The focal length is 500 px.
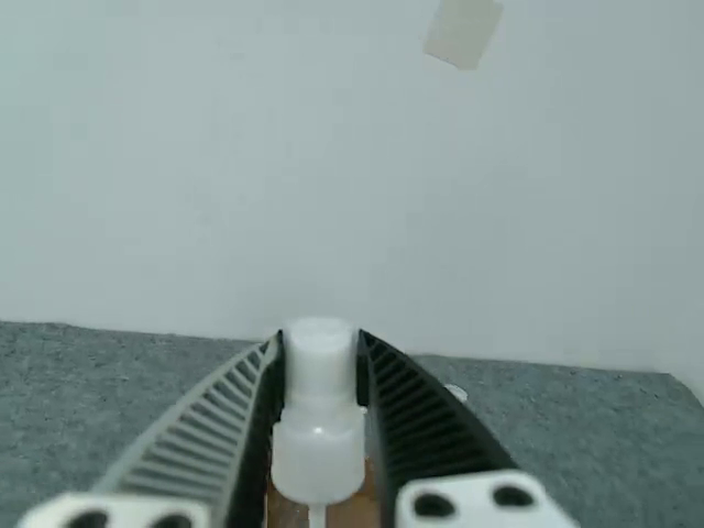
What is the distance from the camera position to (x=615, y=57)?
0.52m

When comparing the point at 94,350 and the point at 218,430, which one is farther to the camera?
the point at 94,350

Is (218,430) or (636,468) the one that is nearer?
(218,430)

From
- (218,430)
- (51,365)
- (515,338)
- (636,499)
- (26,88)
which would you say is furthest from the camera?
(515,338)

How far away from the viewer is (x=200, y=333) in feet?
1.92

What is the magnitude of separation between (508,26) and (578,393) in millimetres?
488

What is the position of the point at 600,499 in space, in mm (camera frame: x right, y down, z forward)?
(265, 248, 529)

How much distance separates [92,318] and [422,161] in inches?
15.61

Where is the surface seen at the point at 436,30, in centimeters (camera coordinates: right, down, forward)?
(8.0, -22.2, 46.8)

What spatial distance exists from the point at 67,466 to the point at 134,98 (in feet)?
1.03

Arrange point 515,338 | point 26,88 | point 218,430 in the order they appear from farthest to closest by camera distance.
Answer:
point 515,338, point 26,88, point 218,430

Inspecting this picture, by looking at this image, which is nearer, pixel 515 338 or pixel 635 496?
pixel 635 496

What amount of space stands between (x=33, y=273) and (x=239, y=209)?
8.45 inches

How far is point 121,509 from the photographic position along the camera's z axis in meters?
0.07

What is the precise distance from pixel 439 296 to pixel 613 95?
0.30 meters

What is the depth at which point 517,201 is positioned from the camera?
0.59 metres

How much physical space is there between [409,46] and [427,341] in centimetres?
37.4

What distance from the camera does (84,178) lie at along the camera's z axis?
468 millimetres

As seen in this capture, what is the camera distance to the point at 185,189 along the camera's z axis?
49.4 cm

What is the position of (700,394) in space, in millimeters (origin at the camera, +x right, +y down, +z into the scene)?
(563, 206, 799)

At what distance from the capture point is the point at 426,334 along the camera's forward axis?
26.30 inches

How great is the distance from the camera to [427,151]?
53.0 centimetres

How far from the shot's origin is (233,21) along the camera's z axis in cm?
42.9
